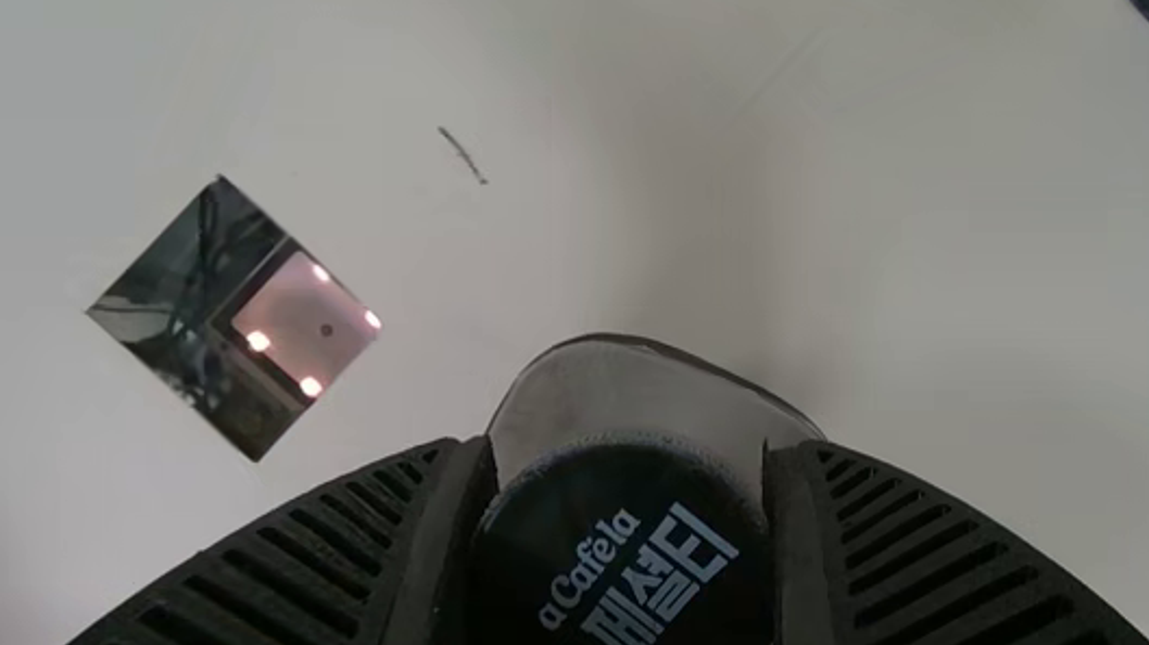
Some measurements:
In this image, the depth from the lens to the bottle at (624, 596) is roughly 101 mm.
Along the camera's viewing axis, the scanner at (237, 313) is 265 mm out.
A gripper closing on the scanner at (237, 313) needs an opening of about 70 mm.
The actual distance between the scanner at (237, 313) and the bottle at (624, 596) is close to 218 mm.
